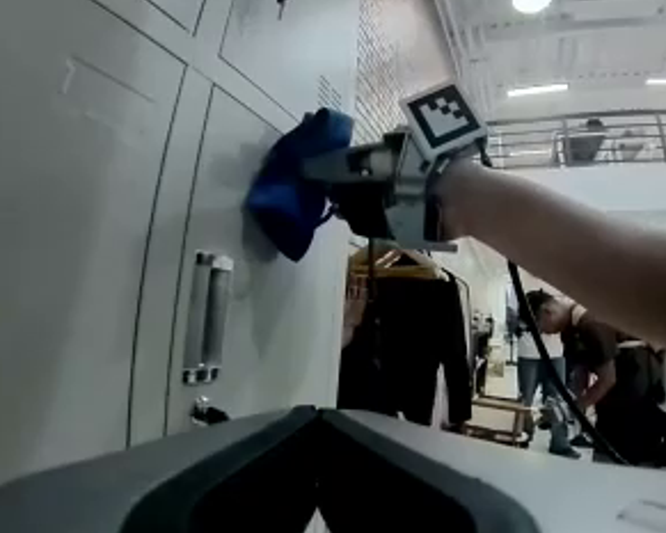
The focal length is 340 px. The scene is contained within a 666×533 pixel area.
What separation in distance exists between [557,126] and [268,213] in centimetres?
588.4

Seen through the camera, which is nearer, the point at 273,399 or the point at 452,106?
the point at 452,106

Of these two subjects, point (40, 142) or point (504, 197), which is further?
point (504, 197)

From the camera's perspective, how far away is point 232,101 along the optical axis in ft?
0.949

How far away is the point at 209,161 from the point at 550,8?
564.9cm

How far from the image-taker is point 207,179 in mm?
267

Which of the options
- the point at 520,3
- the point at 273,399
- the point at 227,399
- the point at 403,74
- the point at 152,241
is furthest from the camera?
the point at 520,3

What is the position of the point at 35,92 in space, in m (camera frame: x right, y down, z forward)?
(-0.167, -0.097, 0.142)

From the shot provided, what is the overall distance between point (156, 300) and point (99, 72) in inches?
6.33

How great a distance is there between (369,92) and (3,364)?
6.873 ft

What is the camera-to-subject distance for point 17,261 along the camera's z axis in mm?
143

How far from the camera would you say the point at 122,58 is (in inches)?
7.45

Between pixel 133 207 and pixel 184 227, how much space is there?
0.149 ft

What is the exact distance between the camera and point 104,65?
17.8 centimetres

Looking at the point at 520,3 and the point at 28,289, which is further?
the point at 520,3

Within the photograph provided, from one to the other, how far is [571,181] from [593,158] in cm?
64.7

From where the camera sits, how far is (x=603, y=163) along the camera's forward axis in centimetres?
426.8

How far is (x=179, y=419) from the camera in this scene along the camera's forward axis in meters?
0.242

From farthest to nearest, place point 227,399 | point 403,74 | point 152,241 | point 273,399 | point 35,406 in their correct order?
point 403,74, point 273,399, point 227,399, point 152,241, point 35,406

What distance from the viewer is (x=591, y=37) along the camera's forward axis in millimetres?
3646

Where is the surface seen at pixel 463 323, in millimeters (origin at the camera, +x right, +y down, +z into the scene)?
(552, 245, 1417)

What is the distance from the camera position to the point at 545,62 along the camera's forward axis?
420.4cm

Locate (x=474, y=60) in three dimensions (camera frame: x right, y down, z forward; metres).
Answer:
(2.169, -3.069, 4.515)
